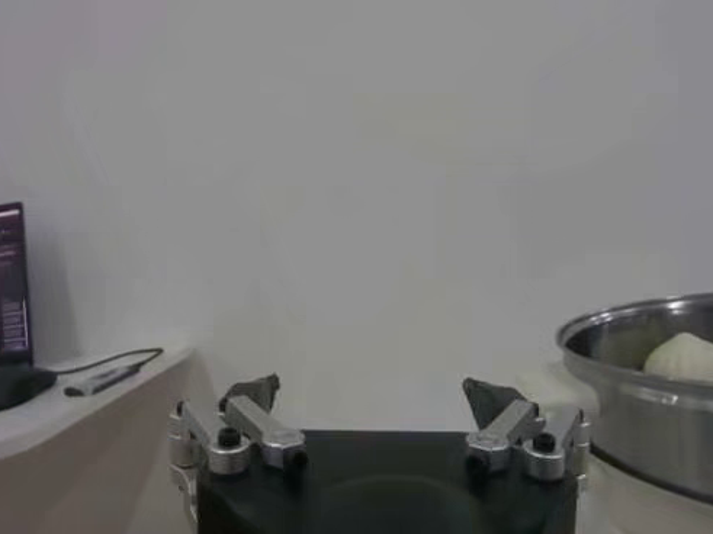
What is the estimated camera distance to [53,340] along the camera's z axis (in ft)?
2.544

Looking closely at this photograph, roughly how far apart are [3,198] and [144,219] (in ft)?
0.829

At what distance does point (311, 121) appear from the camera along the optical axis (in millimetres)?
698

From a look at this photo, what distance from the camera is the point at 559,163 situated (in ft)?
2.138

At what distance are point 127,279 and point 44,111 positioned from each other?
0.988 feet

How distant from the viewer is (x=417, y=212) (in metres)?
0.684

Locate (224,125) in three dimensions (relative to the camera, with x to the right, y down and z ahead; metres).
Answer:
(-0.199, -0.212, 0.716)

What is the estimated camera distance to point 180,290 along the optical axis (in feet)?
2.432

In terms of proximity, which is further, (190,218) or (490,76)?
(190,218)

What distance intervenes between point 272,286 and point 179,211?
0.611 ft

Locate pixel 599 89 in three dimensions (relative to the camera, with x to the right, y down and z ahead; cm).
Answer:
(32.5, -23.8, 63.7)

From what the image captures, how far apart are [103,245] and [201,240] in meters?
0.165

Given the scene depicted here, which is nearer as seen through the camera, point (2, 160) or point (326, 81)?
point (326, 81)

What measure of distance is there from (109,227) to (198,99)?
24.5 cm

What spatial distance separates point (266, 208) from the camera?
0.714 meters

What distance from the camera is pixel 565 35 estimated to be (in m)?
0.639

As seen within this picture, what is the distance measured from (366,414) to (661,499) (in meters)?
0.455

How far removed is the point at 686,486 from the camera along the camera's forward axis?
0.291m

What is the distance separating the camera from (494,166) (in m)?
0.665

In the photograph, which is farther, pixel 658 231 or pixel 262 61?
pixel 262 61

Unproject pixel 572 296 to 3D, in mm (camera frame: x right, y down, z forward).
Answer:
(301, 41, 663)
